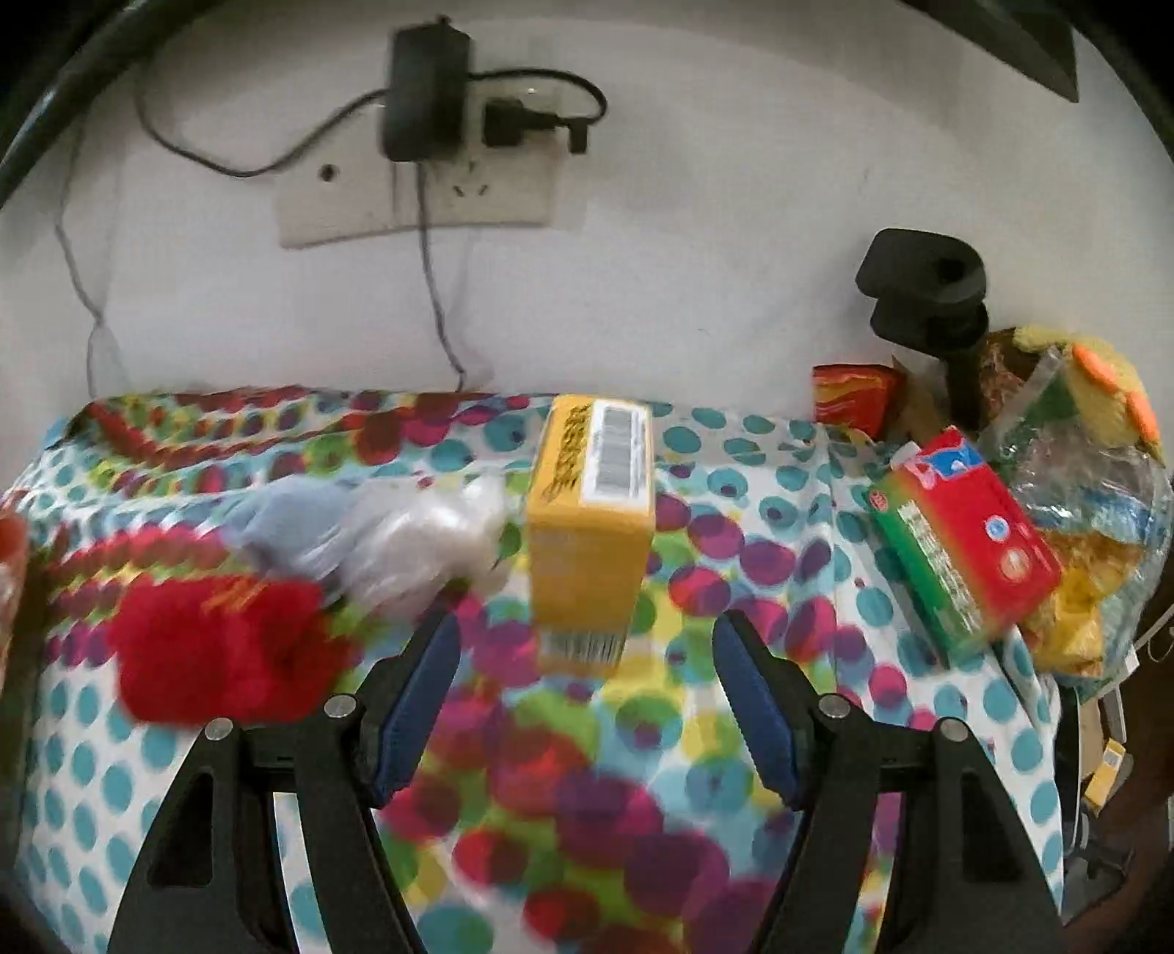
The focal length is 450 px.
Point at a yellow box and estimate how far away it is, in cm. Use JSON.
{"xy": [591, 529], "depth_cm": 10.2}
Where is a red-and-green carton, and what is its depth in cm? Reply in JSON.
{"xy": [962, 543], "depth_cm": 16.1}
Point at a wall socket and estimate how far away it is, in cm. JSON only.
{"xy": [417, 205], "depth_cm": 20.0}
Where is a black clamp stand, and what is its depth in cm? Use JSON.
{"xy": [924, 293], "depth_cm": 16.7}
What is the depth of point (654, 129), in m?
0.18
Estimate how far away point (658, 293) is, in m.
0.25
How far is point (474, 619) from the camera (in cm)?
17.4
